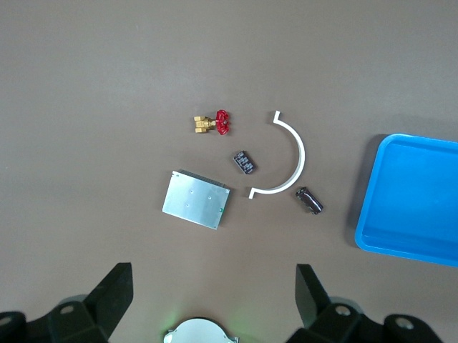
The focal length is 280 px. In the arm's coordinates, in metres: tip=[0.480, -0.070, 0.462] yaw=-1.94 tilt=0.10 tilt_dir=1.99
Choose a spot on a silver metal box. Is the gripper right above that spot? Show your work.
Silver metal box: pixel (196, 199)
Where the gripper would land: (241, 169)
Error right in the image ~ -0.097 m
Error up in the image ~ -0.061 m
Image right, in the arm's axes = (cos(yaw), sin(yaw)) = (cos(-1.94), sin(-1.94)) = (-0.361, -0.933)
Image up, in the arm's axes = (-sin(yaw), cos(yaw)) = (0.933, -0.361)
Move = error right * image right + error up * image up = -0.097 * (-0.361, -0.933) + (-0.061) * (0.933, -0.361) = (-0.022, 0.113) m
New position = tip + move = (0.480, -0.070) + (-0.022, 0.113) = (0.458, 0.043) m
Length of the move = sqrt((-0.022)**2 + 0.113**2) = 0.115 m
Lined up (within 0.02 m)? 0.115 >= 0.02, so no
